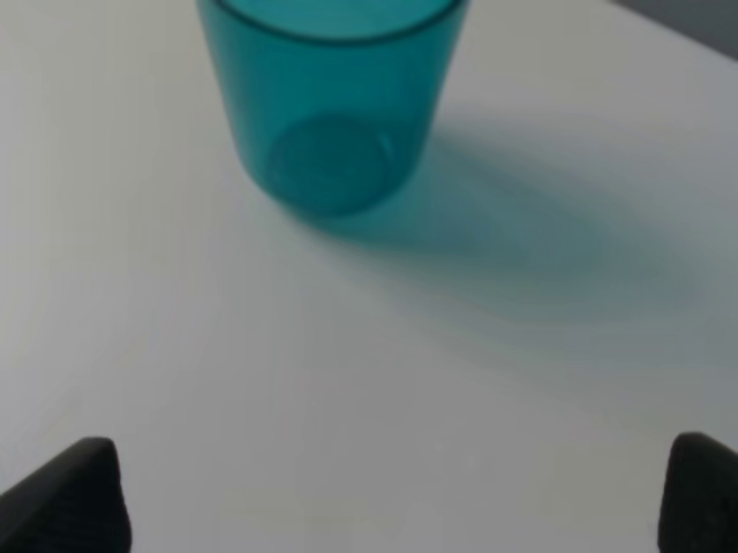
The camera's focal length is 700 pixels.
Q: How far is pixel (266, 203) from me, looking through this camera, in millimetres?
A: Estimated at 261 millimetres.
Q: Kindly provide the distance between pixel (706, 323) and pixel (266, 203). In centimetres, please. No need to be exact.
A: approx 17 centimetres
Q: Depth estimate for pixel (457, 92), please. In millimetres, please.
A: 281 millimetres from the camera.
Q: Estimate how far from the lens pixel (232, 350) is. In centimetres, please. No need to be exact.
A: Depth: 24 centimetres.
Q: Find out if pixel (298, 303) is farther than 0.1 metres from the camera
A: Yes.
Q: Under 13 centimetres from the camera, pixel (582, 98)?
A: No.
